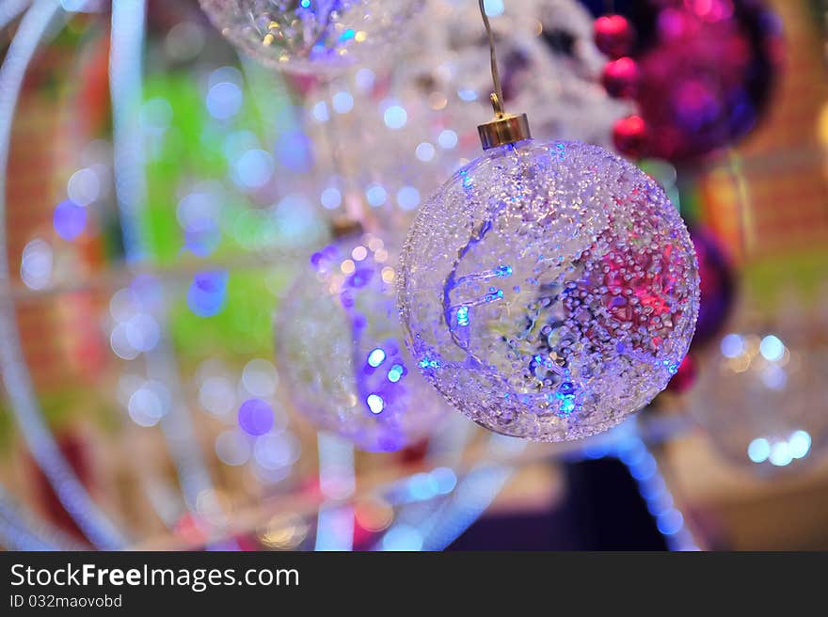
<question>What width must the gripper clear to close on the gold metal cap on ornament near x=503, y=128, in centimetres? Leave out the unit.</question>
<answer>1.8</answer>
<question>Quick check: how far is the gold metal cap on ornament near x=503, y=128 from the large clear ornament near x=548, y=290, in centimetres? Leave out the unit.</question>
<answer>6.4</answer>
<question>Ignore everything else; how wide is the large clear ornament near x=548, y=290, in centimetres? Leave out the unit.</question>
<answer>10.0</answer>
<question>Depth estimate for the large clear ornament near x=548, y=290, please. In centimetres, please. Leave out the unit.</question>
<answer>56.4</answer>
